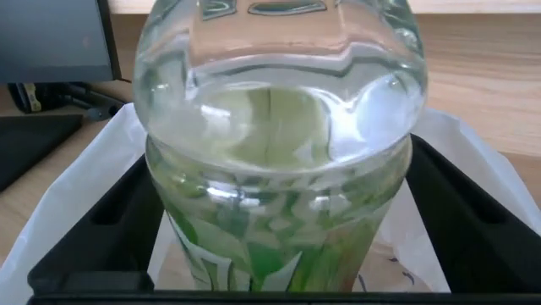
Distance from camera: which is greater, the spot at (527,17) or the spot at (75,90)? Depth comparison of the spot at (527,17) and the spot at (75,90): the farther is the spot at (75,90).
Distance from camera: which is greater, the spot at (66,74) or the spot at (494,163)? Depth comparison of the spot at (66,74) and the spot at (494,163): the farther is the spot at (66,74).
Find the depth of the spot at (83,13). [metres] In this image, the depth of the spot at (83,13) is roughly 0.260 meters.
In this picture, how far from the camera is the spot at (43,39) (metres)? Looking through the camera, the spot at (43,39) is about 0.270 meters away.
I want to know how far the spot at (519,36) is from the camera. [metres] The distance from the camera to the spot at (519,36) is 0.270 meters.
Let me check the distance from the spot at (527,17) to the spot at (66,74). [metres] The direct distance between the spot at (527,17) and the spot at (66,74) works out to 0.452 meters.
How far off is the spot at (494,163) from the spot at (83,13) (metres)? The actual distance between the spot at (83,13) and the spot at (494,163) is close to 0.338 meters.
